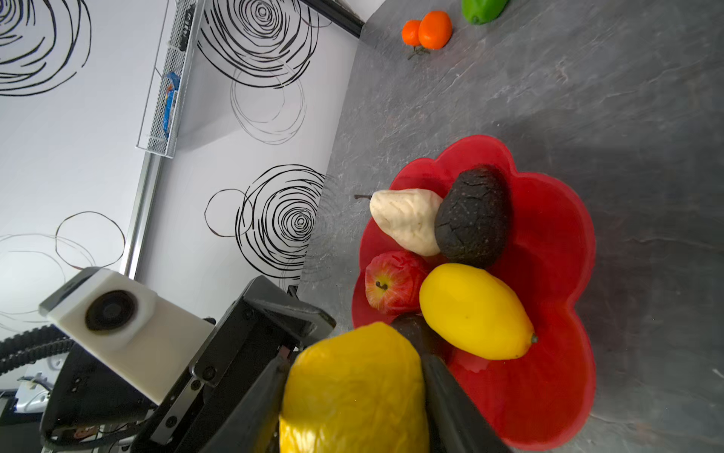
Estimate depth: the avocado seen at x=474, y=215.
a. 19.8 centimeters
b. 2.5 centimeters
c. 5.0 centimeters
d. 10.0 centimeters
a. 19.8 centimeters
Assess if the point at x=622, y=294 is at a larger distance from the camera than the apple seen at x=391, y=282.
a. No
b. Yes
a. No
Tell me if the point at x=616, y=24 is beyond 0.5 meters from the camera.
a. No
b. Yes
a. No
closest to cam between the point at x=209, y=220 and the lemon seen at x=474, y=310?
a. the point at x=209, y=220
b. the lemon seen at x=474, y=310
b. the lemon seen at x=474, y=310
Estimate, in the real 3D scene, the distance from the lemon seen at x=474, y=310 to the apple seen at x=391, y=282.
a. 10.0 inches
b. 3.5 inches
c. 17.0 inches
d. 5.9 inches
b. 3.5 inches
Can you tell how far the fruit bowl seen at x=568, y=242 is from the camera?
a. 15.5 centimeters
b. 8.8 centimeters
a. 15.5 centimeters
